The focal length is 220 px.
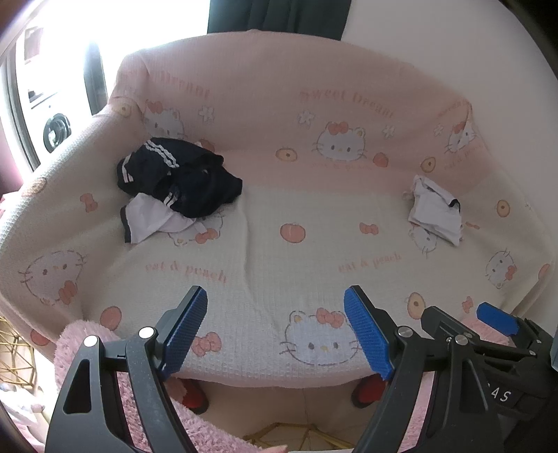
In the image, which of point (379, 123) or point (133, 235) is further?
point (379, 123)

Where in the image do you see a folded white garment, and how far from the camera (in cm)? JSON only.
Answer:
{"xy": [434, 209], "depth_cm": 50.9}

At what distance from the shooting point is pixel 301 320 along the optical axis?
0.346m

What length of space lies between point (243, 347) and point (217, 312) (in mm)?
77

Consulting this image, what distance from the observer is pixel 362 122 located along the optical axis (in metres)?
0.609

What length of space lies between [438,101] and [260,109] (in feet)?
2.161

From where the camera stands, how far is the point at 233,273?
397 millimetres

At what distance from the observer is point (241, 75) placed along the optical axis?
0.488 m

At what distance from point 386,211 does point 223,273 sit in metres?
0.464

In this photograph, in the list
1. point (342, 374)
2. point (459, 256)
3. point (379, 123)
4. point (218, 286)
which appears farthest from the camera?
point (379, 123)

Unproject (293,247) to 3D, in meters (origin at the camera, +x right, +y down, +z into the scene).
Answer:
(0.033, 0.029, 0.448)

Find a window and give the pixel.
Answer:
(52,105)

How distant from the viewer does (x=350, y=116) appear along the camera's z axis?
0.597 meters

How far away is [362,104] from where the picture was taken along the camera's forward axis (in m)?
0.565

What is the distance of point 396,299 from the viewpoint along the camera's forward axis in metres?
0.379

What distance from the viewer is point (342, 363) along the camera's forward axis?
0.296m

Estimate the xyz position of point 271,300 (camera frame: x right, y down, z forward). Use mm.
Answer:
(-11, 119, 366)

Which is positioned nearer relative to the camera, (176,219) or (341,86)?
(176,219)

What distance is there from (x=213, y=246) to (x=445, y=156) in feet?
2.962
